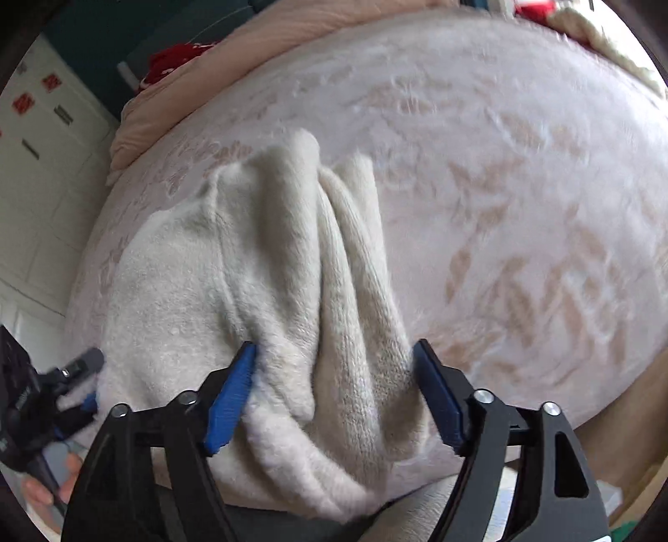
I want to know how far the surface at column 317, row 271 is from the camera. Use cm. The depth is 12.8 centimetres.
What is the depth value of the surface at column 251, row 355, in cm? Around 10.9 centimetres.
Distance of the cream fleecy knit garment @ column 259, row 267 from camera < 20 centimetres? yes
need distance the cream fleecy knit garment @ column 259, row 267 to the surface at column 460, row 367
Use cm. Around 13.0 centimetres.
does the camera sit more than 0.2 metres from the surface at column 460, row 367 no
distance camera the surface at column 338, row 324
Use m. Close to 0.119 metres.
